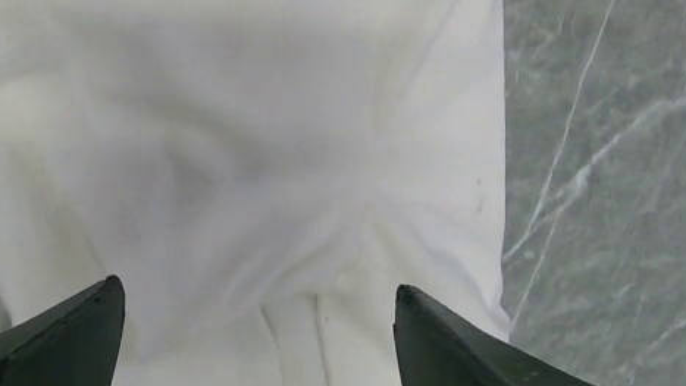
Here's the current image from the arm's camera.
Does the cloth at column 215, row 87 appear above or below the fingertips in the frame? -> above
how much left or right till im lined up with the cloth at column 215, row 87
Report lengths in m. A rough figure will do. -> 0.02 m left
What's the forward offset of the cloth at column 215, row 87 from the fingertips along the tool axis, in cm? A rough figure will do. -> 11 cm
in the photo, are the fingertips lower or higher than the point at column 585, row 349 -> higher
